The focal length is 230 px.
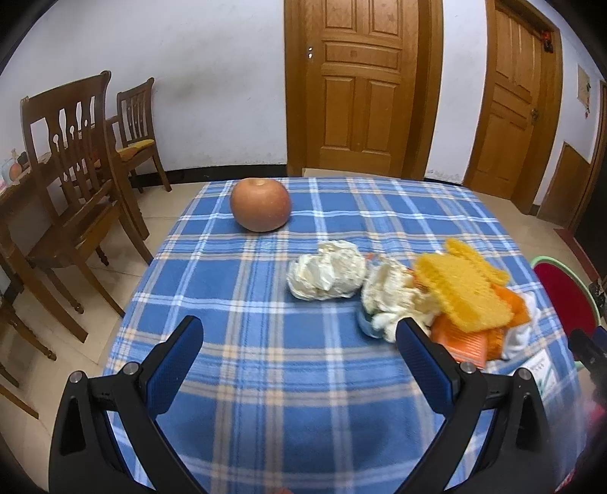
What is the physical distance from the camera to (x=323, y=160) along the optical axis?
1697 mm

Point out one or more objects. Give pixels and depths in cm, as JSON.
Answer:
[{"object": "blue plaid table", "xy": [266, 380], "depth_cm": 15.9}, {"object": "apple", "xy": [261, 204], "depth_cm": 25.7}, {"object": "orange box", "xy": [465, 342], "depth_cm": 12.6}]

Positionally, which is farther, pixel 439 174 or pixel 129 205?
pixel 439 174

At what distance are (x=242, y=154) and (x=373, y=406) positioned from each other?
5.387 feet

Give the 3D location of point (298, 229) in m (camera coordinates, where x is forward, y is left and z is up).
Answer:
(0.294, 0.002, 0.028)

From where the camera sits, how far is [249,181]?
265mm

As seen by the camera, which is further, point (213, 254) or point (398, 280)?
point (213, 254)

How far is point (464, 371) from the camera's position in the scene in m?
0.060

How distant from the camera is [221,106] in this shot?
4.107 feet

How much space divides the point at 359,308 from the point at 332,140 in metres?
1.658

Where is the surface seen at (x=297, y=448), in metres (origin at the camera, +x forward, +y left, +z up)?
(0.118, 0.002, -0.136)

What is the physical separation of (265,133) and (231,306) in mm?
1446

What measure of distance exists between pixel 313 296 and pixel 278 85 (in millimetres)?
1425

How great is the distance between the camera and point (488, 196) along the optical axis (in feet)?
5.168

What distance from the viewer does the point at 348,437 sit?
0.403 ft

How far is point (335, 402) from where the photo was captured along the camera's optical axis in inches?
5.68

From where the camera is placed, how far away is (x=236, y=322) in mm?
198

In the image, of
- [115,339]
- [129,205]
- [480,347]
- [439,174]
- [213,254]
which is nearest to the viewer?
[480,347]
